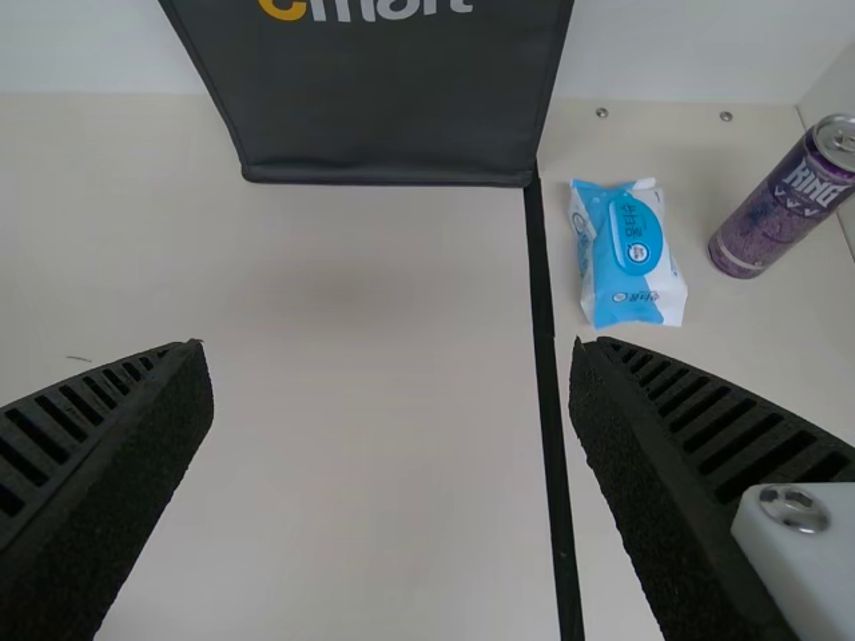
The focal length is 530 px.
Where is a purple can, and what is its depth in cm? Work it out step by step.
Pixel: (782, 208)
Endpoints: (767, 175), (820, 223)
Apparent span = √((820 − 767)² + (223 − 175)²) = 72 px
True span ≈ 5.5 cm
Distance from the camera = focal length × true span / apparent span = 530 × 5.5 / 72 = 40.5 cm
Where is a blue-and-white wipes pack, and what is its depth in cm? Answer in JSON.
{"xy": [631, 254], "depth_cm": 44.3}
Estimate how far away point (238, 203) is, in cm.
52.4
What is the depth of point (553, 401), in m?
0.445
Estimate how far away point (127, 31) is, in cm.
51.9
